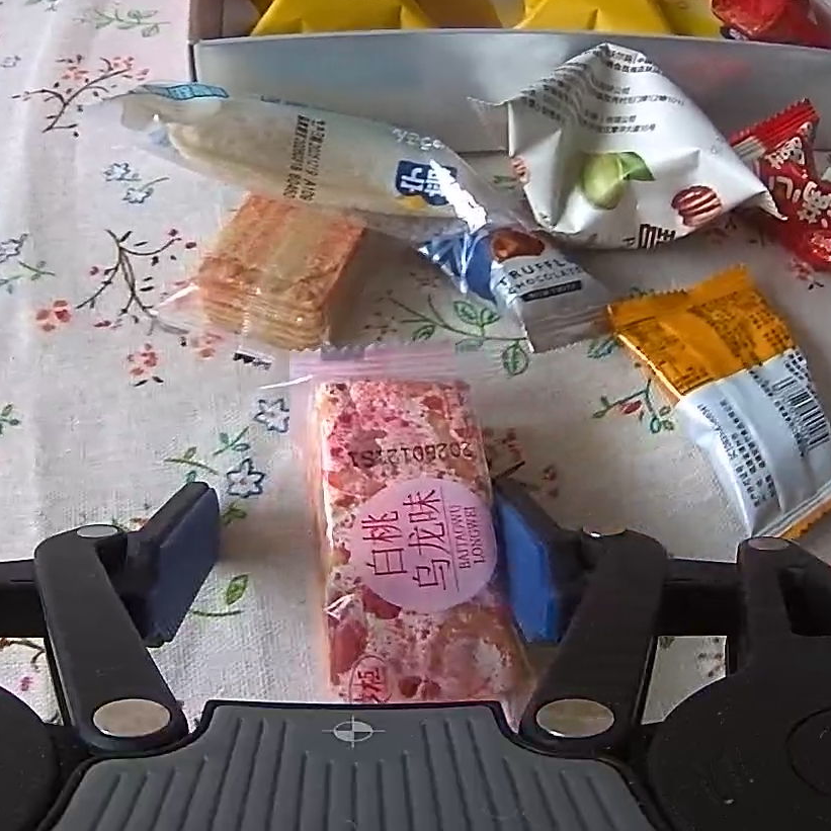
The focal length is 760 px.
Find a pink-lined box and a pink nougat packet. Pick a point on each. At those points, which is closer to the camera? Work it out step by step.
Pink-lined box: at (456, 63), depth ≈ 21.6 cm
Pink nougat packet: at (416, 549), depth ≈ 12.9 cm
Compare the depths: 12.9 < 21.6
Closer to the camera: pink nougat packet
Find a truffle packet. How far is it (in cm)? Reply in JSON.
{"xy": [532, 285], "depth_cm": 18.3}
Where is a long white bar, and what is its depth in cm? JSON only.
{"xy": [295, 154], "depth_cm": 18.9}
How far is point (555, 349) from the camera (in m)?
0.196
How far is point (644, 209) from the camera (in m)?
0.181
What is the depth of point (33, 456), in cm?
17.2
